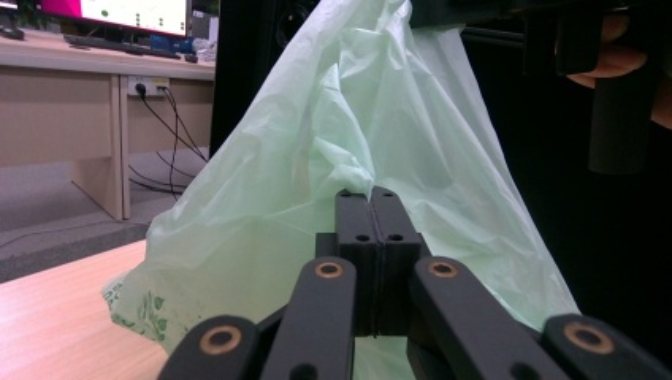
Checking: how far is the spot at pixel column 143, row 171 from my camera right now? 204.3cm
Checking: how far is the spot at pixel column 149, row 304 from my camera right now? 16.6cm
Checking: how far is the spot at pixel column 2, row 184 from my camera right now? 172.2cm
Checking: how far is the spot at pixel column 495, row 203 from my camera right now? 15.5cm
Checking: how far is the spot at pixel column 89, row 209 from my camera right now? 166.9cm
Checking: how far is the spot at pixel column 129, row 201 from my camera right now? 163.6cm
